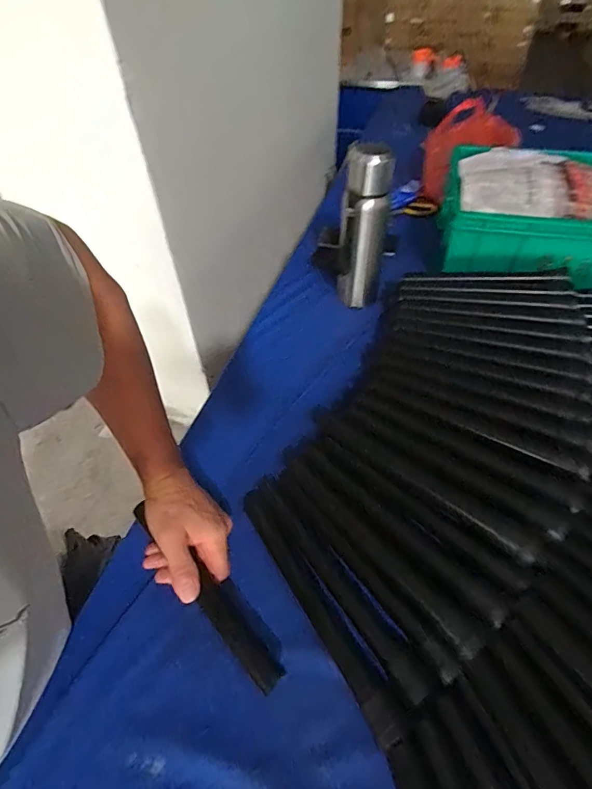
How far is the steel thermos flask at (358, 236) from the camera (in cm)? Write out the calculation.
Edge pixels: (389, 148), (339, 299)
Actual size: about 25.3 cm
Size in pixels = sqrt((389 - 339)^2 + (299 - 148)^2) = 159 px
Focal length: about 410 px
Distance from the camera = focal length * actual size / size in pixels = 410 * 25.3 / 159 = 65.2 cm
